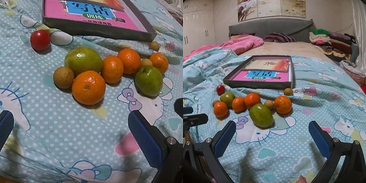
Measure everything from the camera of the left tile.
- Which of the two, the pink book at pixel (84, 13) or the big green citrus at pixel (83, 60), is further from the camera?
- the pink book
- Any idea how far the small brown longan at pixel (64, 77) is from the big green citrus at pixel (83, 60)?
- 1.3 inches
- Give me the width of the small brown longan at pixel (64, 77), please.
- 1.0 inches
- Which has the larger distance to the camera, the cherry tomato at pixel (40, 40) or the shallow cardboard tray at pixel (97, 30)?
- the shallow cardboard tray
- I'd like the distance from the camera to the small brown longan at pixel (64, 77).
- 6.2 inches
